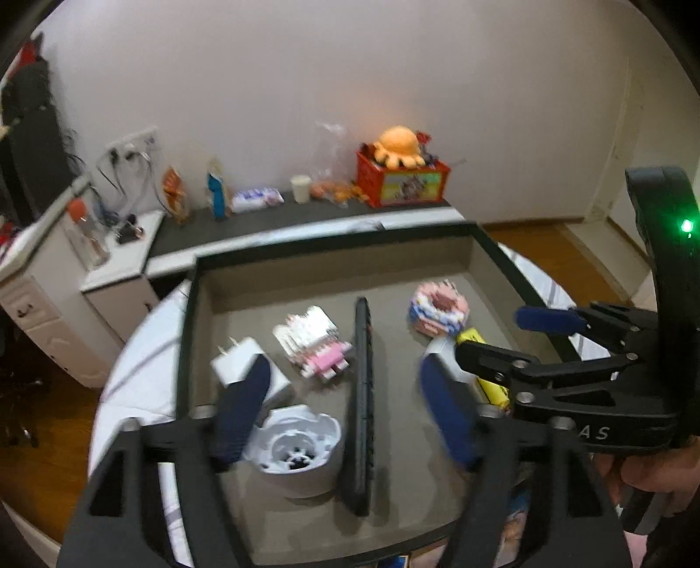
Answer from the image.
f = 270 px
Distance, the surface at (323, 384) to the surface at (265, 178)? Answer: 979 millimeters
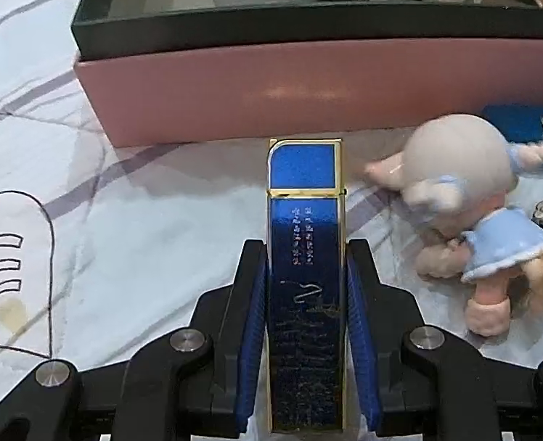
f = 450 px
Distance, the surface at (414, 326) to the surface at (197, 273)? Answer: 77 millimeters
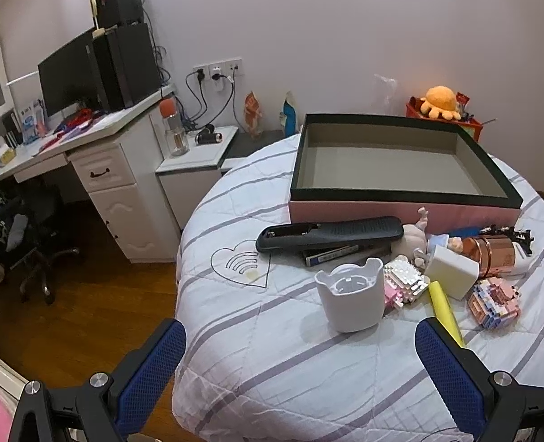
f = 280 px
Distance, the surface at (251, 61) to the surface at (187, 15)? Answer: 405 millimeters
